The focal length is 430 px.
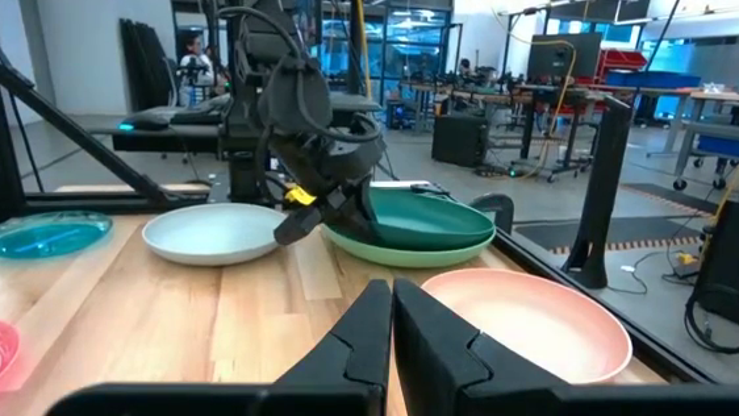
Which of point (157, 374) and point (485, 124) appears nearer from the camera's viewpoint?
point (157, 374)

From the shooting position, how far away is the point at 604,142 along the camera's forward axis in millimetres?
2071

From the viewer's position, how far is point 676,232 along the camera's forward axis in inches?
122.96

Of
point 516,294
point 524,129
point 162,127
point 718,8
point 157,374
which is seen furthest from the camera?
point 718,8

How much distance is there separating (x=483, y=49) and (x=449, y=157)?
5.684 feet

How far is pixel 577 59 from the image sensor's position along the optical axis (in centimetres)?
355.9

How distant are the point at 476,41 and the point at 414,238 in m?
5.20

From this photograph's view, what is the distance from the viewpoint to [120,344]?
36.8 cm

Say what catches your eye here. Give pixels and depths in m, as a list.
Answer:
- lighter green plate [413, 257]: 0.517 m

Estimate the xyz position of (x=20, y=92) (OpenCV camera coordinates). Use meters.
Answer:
(-0.490, -0.161, 0.580)

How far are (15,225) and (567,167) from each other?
4.41 meters

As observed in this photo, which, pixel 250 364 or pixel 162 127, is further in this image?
pixel 162 127

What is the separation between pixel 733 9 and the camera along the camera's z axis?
4.51 metres

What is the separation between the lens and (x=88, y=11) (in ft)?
14.68

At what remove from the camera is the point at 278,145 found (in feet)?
1.48

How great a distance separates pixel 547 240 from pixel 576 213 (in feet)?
2.26

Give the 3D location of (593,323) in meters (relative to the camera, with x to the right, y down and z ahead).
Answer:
(0.224, 0.116, 0.428)

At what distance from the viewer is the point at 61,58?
180.00 inches
